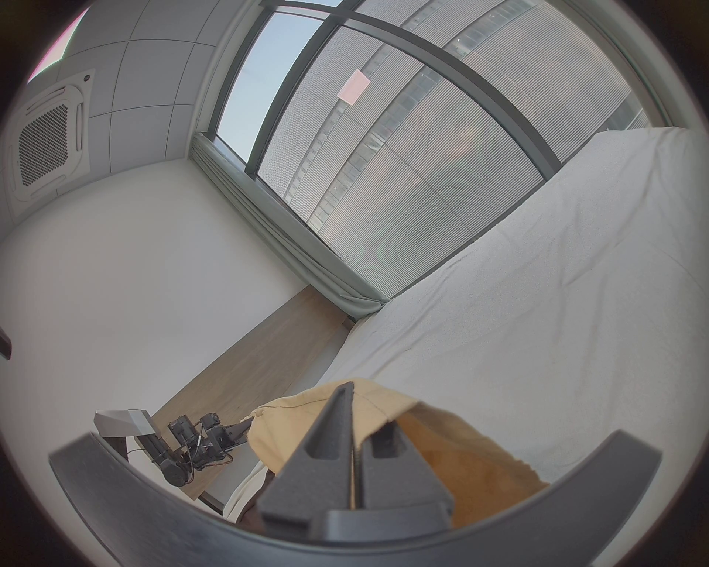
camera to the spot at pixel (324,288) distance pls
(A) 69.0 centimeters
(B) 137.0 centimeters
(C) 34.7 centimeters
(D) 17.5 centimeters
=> B
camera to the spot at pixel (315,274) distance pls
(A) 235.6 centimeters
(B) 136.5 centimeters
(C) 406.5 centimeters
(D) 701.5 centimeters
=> B
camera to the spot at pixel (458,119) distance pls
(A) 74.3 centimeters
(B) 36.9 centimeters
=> A
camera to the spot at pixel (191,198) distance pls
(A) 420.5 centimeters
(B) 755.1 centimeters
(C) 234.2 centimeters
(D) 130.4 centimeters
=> D
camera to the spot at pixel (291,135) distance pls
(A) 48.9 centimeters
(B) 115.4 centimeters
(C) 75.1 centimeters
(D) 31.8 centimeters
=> B
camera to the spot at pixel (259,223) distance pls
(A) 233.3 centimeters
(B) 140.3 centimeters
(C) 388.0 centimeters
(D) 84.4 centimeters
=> B
